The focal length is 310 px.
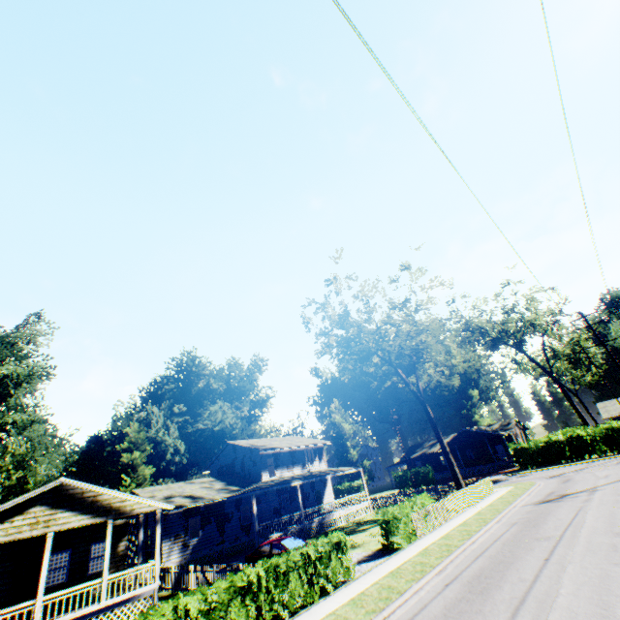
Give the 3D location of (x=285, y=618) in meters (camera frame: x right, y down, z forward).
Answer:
(-0.89, 11.14, 11.19)

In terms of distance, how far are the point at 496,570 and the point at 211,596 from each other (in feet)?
32.2

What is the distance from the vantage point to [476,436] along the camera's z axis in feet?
163

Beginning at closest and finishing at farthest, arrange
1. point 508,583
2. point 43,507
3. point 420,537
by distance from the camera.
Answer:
point 508,583, point 43,507, point 420,537

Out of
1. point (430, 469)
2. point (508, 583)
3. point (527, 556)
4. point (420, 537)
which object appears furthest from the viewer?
point (430, 469)

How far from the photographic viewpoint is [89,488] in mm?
16078

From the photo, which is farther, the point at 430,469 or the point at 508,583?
the point at 430,469

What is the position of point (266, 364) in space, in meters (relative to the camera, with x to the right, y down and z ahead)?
(-8.12, 10.31, 58.38)

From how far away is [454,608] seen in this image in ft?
29.7

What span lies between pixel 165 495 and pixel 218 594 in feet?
69.2

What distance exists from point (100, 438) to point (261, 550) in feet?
141

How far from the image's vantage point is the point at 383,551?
16.9 meters

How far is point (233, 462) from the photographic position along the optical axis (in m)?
35.8

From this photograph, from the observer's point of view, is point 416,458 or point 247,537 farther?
point 416,458

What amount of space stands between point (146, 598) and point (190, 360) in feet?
132

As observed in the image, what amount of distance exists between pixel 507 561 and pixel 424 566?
3.13 meters

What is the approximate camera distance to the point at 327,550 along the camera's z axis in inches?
520

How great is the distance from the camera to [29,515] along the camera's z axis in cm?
1454

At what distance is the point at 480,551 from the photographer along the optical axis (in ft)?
43.9

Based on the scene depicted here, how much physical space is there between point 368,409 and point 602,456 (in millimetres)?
47749

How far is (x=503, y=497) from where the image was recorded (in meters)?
23.7

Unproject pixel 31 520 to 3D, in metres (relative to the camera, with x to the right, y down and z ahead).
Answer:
(-13.03, 9.86, 14.51)

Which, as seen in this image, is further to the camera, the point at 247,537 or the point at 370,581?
the point at 247,537
